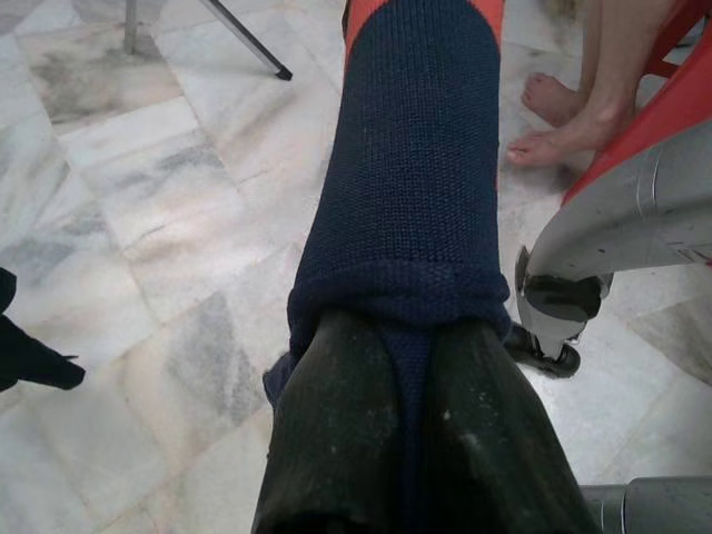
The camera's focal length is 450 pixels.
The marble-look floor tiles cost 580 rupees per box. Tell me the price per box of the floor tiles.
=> The floor tiles cost 580 rupees per box.
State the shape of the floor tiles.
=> The floor tiles are rectangular.
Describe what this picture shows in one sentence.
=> Dark gripper jaws hold a navy knit fabric item with a reddish-orange section above a marble-look tiled floor, with a person's bare feet and something red at the right.
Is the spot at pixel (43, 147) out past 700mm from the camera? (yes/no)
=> yes
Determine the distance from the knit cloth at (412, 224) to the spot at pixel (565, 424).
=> 823mm
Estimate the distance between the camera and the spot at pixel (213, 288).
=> 865mm
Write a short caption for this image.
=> Gripper holding navy knit fabric over a tiled floor
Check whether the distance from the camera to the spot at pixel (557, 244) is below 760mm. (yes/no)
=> yes
